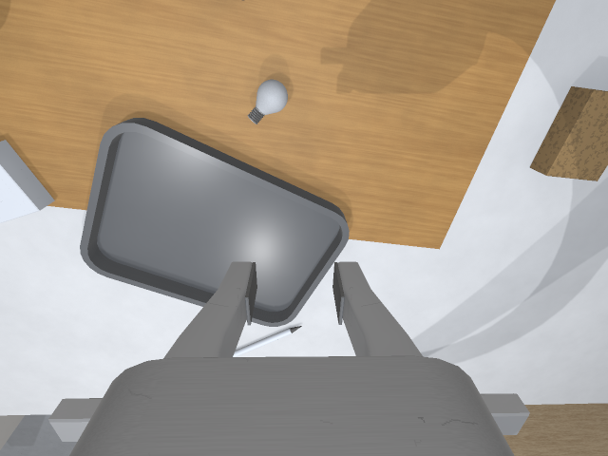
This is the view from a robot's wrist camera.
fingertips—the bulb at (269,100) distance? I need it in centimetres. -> Approx. 18.3 cm.
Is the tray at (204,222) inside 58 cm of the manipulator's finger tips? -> Yes.
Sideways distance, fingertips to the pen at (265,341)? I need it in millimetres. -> 48 mm to the left.
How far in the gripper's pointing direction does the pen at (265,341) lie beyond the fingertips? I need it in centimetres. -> Approx. 20.7 cm.
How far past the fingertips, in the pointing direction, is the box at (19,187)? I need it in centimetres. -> Approx. 17.2 cm.
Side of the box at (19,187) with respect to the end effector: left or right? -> Left.
